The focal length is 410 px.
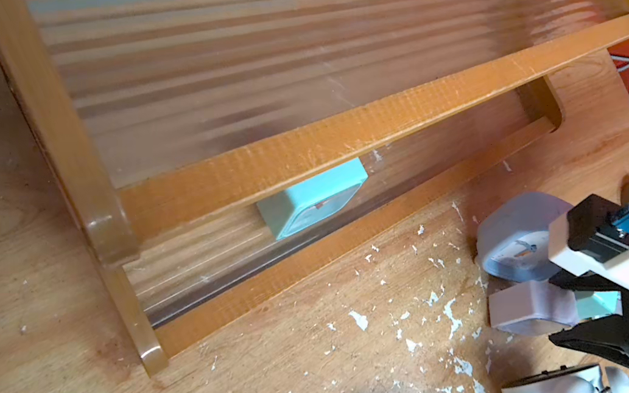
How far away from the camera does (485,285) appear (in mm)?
385

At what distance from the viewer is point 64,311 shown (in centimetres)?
27.3

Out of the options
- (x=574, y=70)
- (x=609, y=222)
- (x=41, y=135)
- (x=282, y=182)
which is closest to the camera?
(x=41, y=135)

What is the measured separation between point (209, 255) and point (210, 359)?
0.07 m

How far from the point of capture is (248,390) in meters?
0.29

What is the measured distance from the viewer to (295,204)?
0.851ft

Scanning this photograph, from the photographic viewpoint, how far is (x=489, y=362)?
0.36 meters

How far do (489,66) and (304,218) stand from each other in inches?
6.01

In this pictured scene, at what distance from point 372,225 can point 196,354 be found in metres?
0.15

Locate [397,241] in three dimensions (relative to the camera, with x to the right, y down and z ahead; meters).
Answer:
(0.078, 0.038, 0.367)

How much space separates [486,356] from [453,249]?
10.0cm

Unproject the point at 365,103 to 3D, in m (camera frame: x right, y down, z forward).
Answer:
(0.027, -0.043, 0.202)

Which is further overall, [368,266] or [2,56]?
[368,266]

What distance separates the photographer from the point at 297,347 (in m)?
0.31

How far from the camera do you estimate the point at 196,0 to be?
0.18 meters

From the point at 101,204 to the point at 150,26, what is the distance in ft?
0.25

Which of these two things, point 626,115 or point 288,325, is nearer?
point 288,325

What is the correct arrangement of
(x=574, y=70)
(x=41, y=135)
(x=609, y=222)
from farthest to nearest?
1. (x=574, y=70)
2. (x=609, y=222)
3. (x=41, y=135)

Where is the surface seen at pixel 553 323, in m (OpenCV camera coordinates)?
(0.217, 0.109, 0.337)

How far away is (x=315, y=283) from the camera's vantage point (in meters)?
0.33

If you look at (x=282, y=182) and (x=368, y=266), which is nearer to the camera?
(x=282, y=182)

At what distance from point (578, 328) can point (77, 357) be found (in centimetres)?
37.5

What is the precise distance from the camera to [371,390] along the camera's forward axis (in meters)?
0.32
